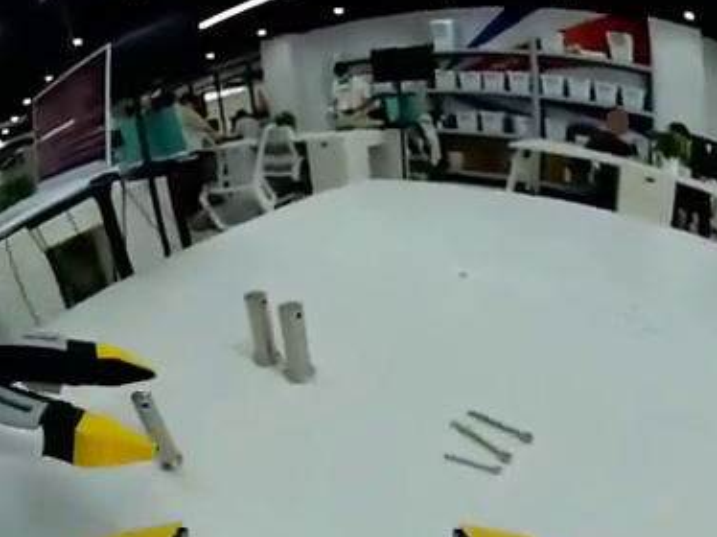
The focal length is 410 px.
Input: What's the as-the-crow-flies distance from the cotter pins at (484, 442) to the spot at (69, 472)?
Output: 30.4 cm
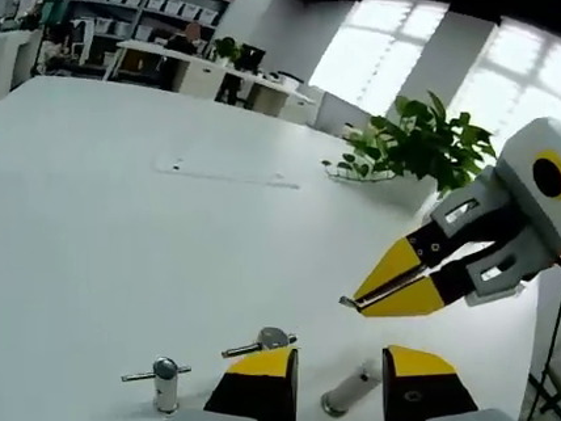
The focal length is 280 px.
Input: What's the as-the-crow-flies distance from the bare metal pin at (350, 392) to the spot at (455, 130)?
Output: 83.5 cm
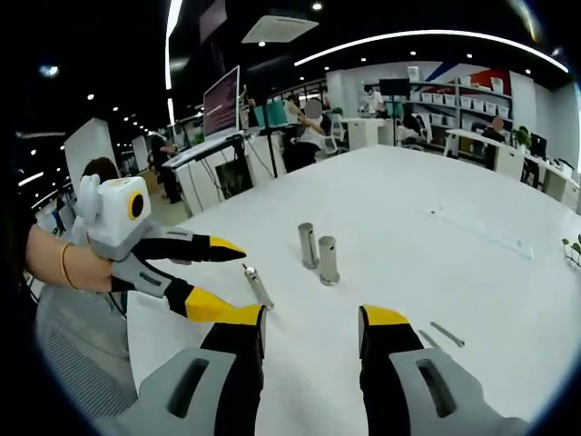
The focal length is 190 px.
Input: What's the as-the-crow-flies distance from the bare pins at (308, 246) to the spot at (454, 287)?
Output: 21.0 cm
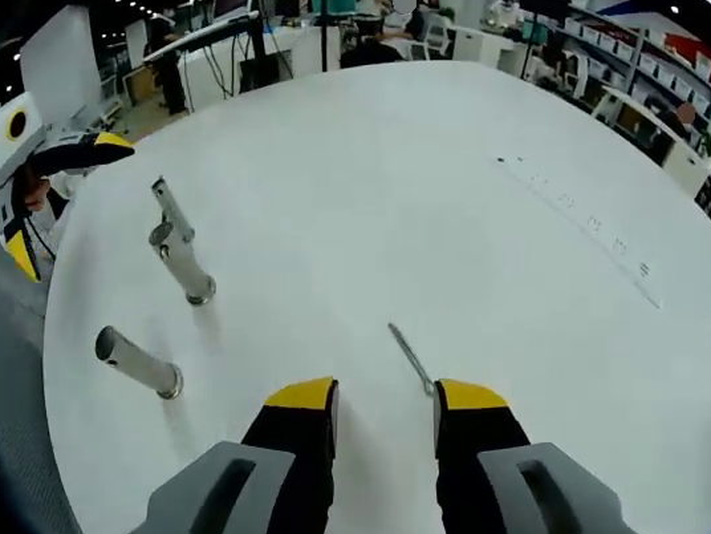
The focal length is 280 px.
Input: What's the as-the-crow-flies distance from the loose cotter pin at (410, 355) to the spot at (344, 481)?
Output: 8.4 cm
